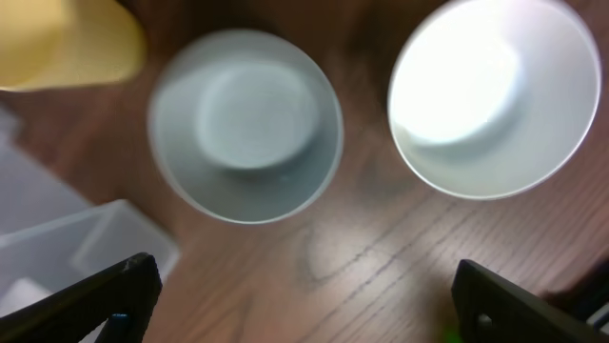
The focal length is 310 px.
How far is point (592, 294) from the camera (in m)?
0.244
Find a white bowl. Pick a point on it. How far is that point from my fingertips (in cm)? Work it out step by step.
Where the fingertips would meet: at (301, 283), depth ≈ 9.5 cm
White bowl: at (245, 118), depth ≈ 23.5 cm
Ahead = object depth - fingertip depth = 23.5 - 9.5 = 14.0 cm
Right of the fingertips ≈ -4.2 cm
Down from the fingertips ≈ -7.4 cm
Distance = √(ahead² + right² + down²) = √(14.0² + (-4.2)² + (-7.4)²) = 16.4 cm
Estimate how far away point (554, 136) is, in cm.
19.4
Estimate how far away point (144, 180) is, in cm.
25.1
